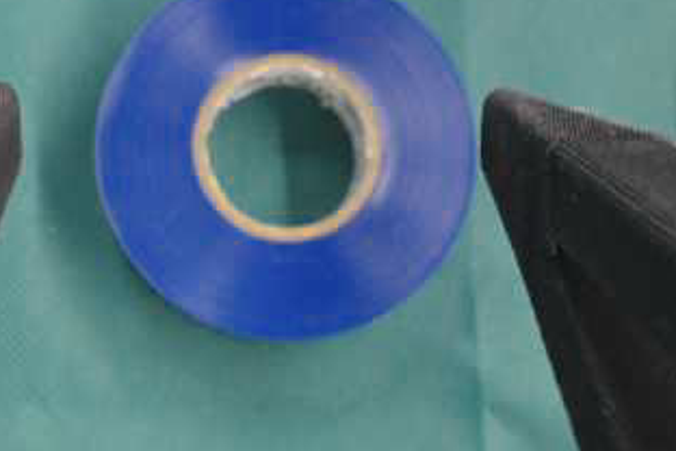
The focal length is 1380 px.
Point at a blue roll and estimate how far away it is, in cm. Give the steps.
Position in the image: (256, 29)
Edge pixels: (152, 285), (417, 19)
Apparent span = sqrt((417 - 152)^2 + (285 - 19)^2) = 375 px
True span ≈ 7.3 cm
Distance = focal length * true span / apparent span = 1380 * 7.3 / 375 = 26.9 cm
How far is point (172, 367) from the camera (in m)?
0.27
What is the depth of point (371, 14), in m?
0.27
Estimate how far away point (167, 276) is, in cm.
25.9
